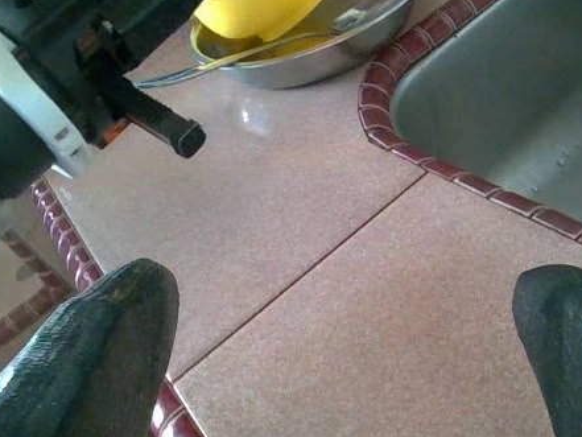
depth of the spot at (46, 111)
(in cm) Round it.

17 cm

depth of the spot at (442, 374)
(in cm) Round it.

17 cm

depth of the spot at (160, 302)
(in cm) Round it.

9 cm

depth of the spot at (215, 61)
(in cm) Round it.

32 cm

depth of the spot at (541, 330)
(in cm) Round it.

9 cm

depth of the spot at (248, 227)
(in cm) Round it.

25 cm

